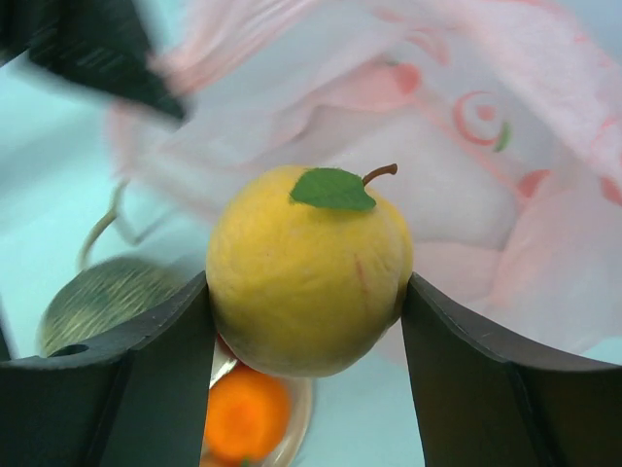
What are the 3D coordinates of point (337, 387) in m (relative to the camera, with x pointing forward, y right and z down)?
(0.360, 0.021, 0.144)

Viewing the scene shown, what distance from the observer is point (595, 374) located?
4.4 cm

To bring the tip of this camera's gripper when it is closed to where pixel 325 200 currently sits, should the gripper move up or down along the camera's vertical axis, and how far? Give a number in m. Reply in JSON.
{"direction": "up", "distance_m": 0.027}

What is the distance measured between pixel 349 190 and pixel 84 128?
0.450 meters

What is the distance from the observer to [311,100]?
44.3 cm

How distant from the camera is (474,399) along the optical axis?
7.7cm

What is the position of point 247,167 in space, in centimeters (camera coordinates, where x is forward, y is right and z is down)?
(42.5, -7.6, -7.6)

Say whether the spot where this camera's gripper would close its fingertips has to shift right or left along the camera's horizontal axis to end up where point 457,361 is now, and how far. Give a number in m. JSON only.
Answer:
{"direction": "right", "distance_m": 0.034}

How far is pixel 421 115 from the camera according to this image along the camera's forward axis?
437 millimetres

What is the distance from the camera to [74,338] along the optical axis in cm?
25.6

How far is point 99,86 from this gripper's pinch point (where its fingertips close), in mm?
172

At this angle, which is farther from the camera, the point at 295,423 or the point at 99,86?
the point at 295,423

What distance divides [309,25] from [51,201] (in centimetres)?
36.1

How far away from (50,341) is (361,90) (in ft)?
1.273

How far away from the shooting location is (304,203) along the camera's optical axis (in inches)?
4.43

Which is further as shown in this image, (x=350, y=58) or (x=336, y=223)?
(x=350, y=58)

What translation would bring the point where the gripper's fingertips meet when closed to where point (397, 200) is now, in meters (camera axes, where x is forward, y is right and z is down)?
(0.260, 0.089, -0.055)

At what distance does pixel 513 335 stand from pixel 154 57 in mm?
226

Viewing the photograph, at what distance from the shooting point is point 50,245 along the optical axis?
16.02 inches

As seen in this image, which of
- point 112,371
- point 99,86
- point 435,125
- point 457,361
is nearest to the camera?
point 112,371

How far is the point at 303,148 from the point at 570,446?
0.399 m

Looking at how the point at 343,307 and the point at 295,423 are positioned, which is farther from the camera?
the point at 295,423

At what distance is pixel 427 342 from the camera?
4.31 inches

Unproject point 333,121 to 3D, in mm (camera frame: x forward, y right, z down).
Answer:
(438, 21, -132)

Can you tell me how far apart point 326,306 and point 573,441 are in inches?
2.71

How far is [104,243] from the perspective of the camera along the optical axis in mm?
405

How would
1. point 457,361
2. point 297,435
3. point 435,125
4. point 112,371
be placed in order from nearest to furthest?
point 112,371
point 457,361
point 297,435
point 435,125
